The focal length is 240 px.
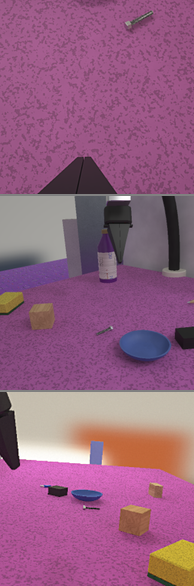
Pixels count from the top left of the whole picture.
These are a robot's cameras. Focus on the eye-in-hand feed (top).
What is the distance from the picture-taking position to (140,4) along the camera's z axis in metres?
0.33

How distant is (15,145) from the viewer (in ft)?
0.85

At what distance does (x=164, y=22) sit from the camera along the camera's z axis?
0.32 meters

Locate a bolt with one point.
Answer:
(137,19)

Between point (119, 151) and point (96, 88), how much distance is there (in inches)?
3.04

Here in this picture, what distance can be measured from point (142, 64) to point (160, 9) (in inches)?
3.47

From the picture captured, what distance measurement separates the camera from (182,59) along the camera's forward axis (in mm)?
304

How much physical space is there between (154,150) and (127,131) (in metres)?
0.04

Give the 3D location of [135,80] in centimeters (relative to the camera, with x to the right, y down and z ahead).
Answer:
(4.6, -2.0, 29.1)

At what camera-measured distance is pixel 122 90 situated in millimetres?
286

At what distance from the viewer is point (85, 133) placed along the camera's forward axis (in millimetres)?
267

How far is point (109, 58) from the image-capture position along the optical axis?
29.9 centimetres

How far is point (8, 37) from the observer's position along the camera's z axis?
0.30 metres

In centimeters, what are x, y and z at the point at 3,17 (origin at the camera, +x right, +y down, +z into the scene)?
(-12.0, -10.3, 30.8)

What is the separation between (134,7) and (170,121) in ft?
0.53
